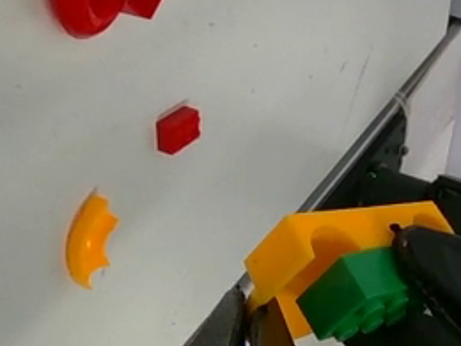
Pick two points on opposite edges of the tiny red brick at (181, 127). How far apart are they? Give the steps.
Physical span ≈ 2.5 cm
Edges: (156, 140), (199, 119)
Apparent span = √((199 - 156)² + (140 - 119)²) = 48 px
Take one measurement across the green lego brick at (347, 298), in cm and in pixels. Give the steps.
Physical span ≈ 1.9 cm
Edges: (307, 318), (398, 275)
Apparent span = √((398 - 307)² + (318 - 275)²) = 101 px
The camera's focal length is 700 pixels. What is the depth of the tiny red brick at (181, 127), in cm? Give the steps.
Distance from the camera = focal length × physical span / apparent span = 700 × 2.5 / 48 = 36.5 cm
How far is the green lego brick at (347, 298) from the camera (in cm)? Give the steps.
Distance from the camera = focal length × physical span / apparent span = 700 × 1.9 / 101 = 13.2 cm
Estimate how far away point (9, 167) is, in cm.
26.6
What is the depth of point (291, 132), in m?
0.488
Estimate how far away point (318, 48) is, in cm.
48.1
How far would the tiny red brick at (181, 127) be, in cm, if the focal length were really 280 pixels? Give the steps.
Distance from the camera = focal length × physical span / apparent span = 280 × 2.5 / 48 = 14.6 cm
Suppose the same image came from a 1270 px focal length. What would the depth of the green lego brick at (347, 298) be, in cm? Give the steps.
Distance from the camera = focal length × physical span / apparent span = 1270 × 1.9 / 101 = 23.9 cm
